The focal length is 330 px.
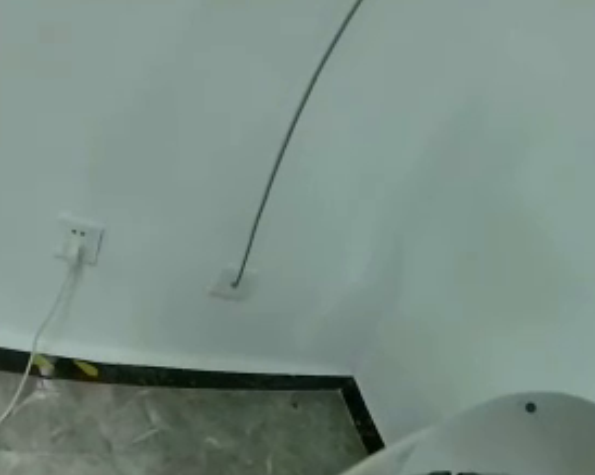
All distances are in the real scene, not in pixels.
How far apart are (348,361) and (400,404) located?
0.860 feet

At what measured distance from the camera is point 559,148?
0.783 m

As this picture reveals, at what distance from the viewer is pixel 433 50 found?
1.908 feet

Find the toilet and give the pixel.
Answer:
(539, 437)

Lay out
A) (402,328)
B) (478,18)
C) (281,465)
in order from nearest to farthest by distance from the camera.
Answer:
(478,18) → (281,465) → (402,328)

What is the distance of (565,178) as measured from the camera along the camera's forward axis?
74.5 centimetres

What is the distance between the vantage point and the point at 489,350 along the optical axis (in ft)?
2.532

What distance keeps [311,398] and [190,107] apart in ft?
3.308

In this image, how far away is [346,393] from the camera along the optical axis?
1.214m

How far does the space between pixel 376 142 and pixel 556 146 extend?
561 millimetres

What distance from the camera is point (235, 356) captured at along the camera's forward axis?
98.8 cm

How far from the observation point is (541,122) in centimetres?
69.6

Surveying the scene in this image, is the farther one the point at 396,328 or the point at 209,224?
the point at 396,328

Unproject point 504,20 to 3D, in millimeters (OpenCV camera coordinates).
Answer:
(358, -472, 544)

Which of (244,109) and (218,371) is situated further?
(218,371)

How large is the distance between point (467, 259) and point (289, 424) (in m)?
0.813

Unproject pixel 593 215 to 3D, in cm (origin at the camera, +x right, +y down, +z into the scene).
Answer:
(75.5, -10.5, 63.8)

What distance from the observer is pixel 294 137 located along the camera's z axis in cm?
65.6
